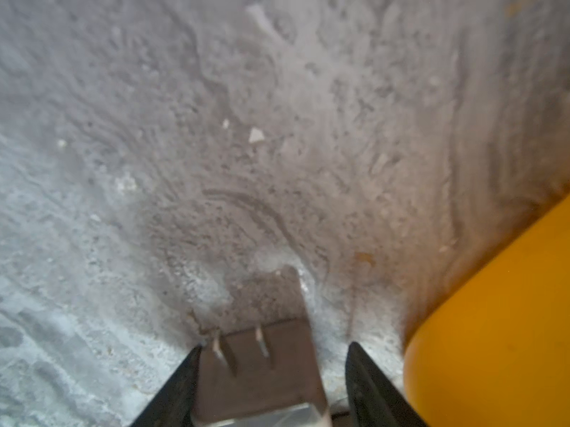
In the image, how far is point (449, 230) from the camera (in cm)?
8.0

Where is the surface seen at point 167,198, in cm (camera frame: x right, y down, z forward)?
(-3.2, -0.4, 6.3)

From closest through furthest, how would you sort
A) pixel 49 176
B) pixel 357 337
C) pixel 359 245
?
pixel 49 176, pixel 359 245, pixel 357 337

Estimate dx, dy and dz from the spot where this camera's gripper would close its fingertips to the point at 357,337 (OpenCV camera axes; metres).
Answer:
(0.033, -0.004, 0.005)

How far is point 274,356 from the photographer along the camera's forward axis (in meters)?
0.078

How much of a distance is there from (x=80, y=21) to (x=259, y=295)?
0.078 meters

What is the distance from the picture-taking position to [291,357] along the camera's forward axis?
0.255ft

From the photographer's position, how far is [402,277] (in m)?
0.087

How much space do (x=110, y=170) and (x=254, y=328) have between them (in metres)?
0.067

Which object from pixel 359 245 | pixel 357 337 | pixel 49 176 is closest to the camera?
pixel 49 176

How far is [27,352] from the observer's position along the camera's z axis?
0.082m

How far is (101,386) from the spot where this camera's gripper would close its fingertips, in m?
0.074

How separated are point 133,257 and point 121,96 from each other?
0.042 meters

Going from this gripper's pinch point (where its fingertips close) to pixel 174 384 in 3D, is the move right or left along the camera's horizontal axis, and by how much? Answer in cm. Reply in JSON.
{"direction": "left", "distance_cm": 3.0}

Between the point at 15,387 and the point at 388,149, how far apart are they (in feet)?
0.520

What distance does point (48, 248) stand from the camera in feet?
0.214

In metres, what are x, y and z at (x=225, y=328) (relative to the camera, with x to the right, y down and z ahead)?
(-0.022, 0.041, 0.088)

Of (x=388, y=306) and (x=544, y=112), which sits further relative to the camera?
(x=388, y=306)

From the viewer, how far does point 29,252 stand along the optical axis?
0.065m

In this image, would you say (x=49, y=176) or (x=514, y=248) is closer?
(x=49, y=176)

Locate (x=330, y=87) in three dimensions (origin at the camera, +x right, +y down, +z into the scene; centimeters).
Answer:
(1.0, -2.7, 5.6)

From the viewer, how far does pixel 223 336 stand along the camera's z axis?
8.7 centimetres

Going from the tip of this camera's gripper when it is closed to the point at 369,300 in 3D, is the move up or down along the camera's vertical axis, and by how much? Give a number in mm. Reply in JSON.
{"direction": "up", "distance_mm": 22}

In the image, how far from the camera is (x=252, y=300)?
83 mm

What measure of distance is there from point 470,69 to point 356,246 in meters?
0.050

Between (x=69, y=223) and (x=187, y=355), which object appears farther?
(x=187, y=355)

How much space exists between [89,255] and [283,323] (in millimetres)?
66
